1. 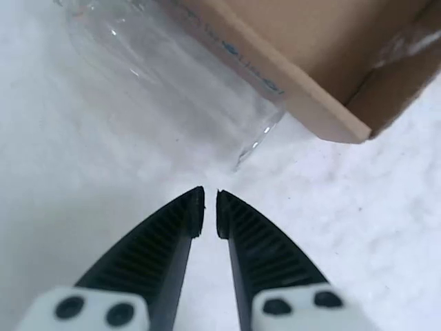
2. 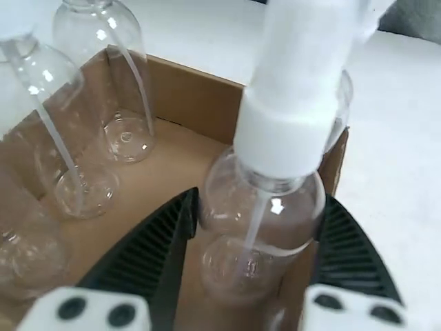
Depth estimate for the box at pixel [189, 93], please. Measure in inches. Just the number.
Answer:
8.5
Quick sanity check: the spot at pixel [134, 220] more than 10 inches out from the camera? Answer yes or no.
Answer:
No.
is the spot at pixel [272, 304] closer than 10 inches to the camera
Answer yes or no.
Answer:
Yes.
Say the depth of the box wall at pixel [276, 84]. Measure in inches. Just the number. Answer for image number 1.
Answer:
5.2
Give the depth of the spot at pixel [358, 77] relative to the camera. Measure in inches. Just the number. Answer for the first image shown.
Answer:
6.6
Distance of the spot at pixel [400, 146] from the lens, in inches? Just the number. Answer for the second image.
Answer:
10.2
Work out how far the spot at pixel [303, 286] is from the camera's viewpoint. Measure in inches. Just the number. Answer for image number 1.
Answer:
3.3
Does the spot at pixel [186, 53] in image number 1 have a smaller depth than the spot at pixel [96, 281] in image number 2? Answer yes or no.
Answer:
No.
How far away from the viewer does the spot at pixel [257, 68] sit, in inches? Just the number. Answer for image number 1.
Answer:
5.3
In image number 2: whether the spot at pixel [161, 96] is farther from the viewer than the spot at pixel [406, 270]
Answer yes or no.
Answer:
Yes.
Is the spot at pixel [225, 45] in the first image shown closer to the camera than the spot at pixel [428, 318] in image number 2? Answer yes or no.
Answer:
Yes.
